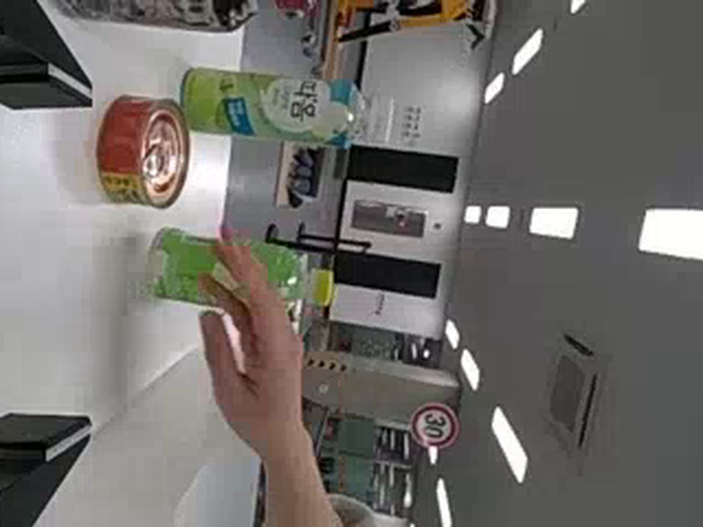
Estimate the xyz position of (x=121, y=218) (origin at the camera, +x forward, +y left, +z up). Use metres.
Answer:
(0.322, 0.162, 0.032)

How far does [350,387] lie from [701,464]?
5.454 metres

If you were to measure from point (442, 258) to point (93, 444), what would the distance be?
934.7 centimetres

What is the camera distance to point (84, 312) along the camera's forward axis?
294mm

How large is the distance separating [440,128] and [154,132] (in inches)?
364.88

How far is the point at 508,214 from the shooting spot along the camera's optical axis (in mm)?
6476

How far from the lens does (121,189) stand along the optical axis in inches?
11.61

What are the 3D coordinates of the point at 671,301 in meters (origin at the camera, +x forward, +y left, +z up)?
(2.868, -1.825, -0.221)

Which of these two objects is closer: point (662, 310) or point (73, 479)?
point (73, 479)

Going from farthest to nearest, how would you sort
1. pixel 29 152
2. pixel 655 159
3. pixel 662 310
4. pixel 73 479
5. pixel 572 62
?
pixel 572 62
pixel 655 159
pixel 662 310
pixel 73 479
pixel 29 152

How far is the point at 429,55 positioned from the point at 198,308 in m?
9.385

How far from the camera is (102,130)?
0.925 feet

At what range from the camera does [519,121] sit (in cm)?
661.2

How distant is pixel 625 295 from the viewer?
3354 mm

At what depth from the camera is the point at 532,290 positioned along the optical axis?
16.864 ft

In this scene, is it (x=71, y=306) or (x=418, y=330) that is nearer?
(x=71, y=306)

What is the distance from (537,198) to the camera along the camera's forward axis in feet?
17.921

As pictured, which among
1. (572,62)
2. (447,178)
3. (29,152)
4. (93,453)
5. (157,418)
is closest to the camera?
(29,152)

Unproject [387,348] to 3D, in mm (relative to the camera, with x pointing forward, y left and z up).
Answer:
(9725, -709, -1712)

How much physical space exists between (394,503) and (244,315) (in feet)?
36.416

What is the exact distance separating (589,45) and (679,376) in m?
3.392

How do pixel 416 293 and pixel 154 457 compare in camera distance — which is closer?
pixel 154 457

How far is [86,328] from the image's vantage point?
298 millimetres
